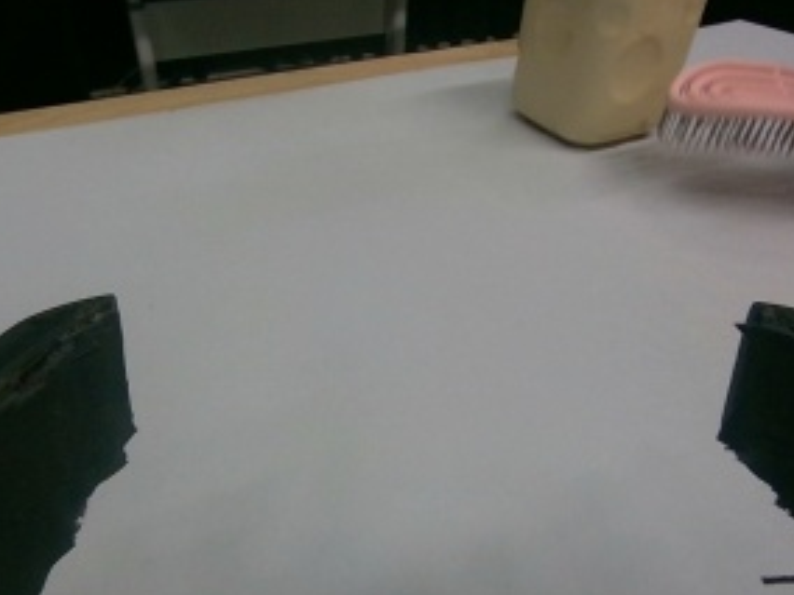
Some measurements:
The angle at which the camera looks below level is 39 deg.
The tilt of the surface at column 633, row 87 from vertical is 0 deg.
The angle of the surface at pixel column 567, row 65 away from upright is 3 deg.
